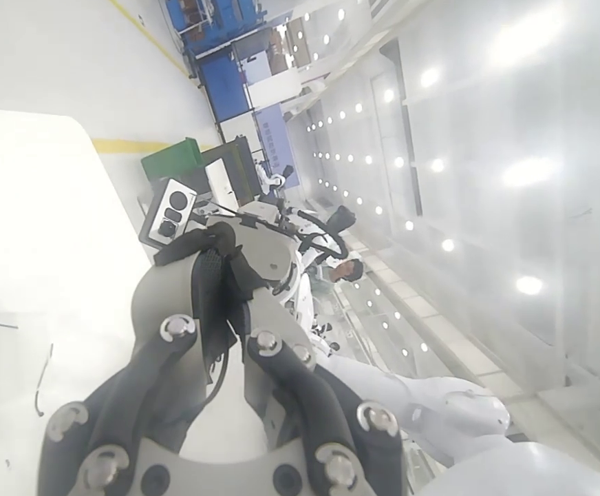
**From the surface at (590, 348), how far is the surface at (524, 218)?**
5.7 ft

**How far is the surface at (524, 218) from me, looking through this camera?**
16.2 ft

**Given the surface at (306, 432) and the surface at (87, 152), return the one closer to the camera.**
the surface at (306, 432)

